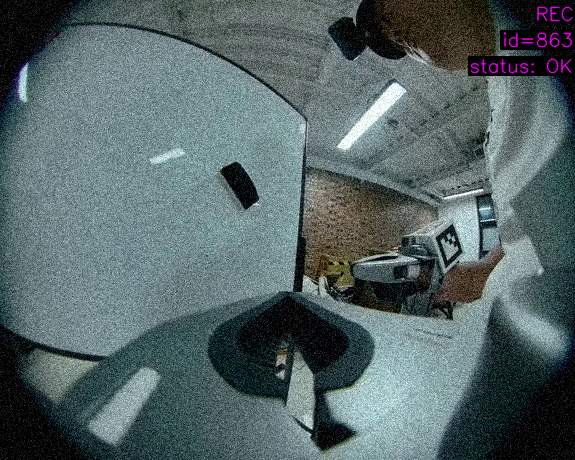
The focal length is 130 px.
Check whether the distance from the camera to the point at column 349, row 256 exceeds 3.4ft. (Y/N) Y
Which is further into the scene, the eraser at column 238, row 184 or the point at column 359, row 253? point at column 359, row 253
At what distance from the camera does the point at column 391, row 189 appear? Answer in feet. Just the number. 8.8
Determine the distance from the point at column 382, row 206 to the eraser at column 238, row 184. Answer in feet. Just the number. 10.5
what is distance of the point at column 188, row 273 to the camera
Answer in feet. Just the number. 0.8
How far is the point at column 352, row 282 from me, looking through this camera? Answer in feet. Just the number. 6.5
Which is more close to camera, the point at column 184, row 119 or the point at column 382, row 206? point at column 184, row 119
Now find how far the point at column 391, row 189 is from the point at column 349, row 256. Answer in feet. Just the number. 6.4
